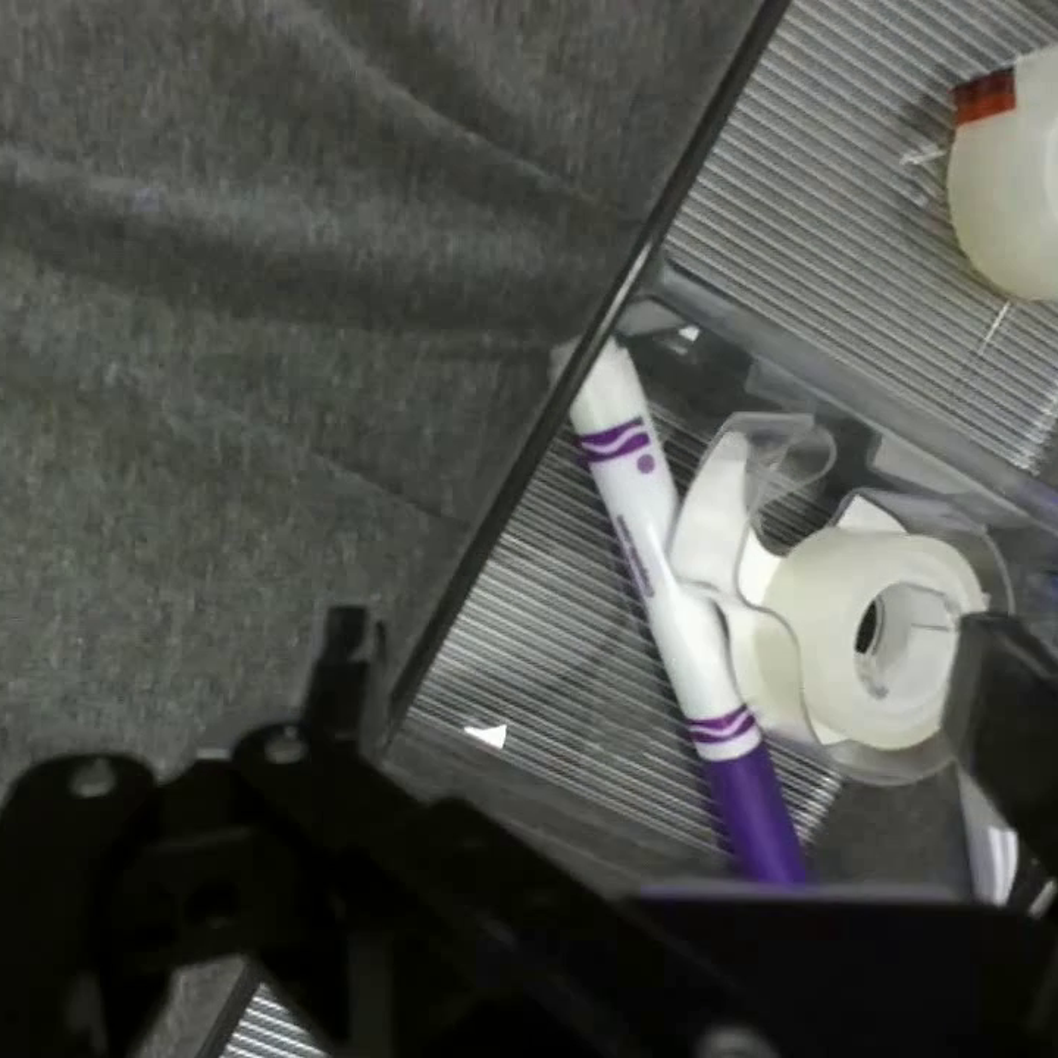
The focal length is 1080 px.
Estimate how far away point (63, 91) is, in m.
0.210
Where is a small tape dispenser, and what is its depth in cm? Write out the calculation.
Pixel: (845, 607)
Edge pixels: (756, 715), (898, 494)
Apparent size = √((898 - 756)² + (715 - 494)²) = 263 px
Physical size ≈ 6.0 cm
Distance from the camera = focal length × physical size / apparent size = 1080 × 6.0 / 263 = 24.6 cm
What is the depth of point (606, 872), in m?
0.260
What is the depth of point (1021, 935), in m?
0.091
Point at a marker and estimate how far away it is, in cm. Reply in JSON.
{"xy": [610, 413], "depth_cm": 23.4}
